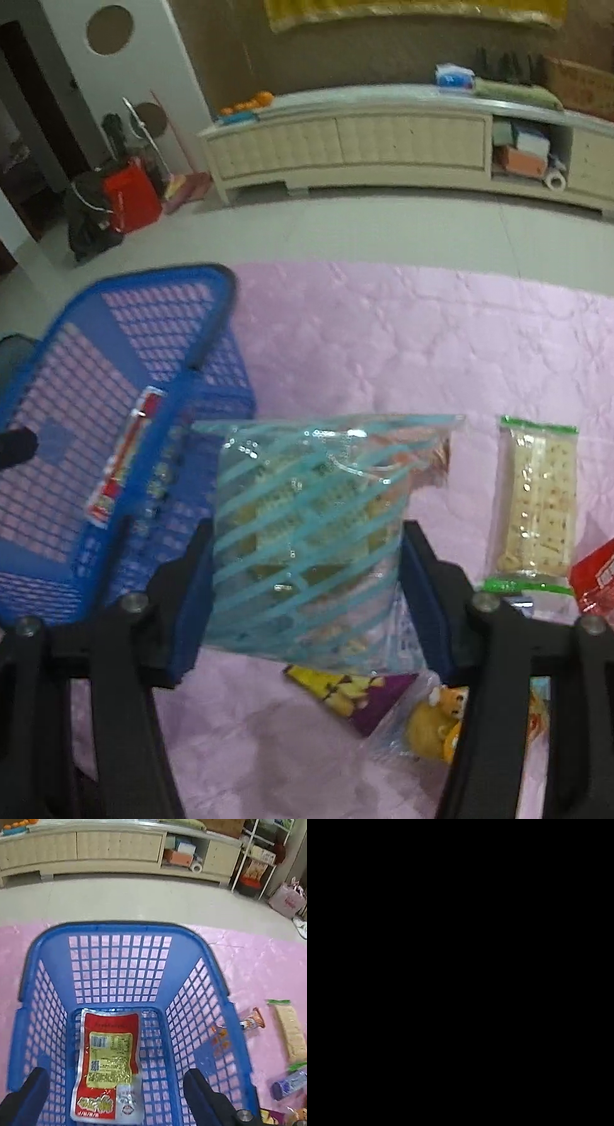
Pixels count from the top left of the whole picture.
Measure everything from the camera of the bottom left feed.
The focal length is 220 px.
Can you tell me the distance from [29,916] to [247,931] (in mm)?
1301

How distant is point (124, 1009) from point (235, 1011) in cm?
16.3

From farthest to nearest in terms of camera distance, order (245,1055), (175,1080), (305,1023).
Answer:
(305,1023), (175,1080), (245,1055)

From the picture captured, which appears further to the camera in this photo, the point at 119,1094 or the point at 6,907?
the point at 6,907

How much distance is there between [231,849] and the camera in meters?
1.40

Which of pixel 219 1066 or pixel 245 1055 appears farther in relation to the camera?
pixel 219 1066

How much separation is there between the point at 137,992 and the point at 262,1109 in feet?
0.80

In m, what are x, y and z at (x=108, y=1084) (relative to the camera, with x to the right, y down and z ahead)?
(-0.047, 0.125, 0.223)

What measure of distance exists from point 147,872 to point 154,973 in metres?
1.40

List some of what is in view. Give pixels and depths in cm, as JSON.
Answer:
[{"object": "blue lattice basket", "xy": [46, 1021], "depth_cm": 19.3}, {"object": "purple roll", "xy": [290, 1083], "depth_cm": 26.1}]

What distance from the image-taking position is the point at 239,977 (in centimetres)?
39.5

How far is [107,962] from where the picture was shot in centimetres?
25.0

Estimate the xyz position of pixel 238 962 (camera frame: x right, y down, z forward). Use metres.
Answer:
(0.170, -0.024, 0.422)

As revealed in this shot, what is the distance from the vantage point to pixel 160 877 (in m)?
1.53

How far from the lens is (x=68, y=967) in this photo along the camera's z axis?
9.34 inches

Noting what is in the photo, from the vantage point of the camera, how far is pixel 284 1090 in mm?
253

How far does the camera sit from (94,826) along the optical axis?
112.7cm

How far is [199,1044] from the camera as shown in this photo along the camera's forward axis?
221 millimetres
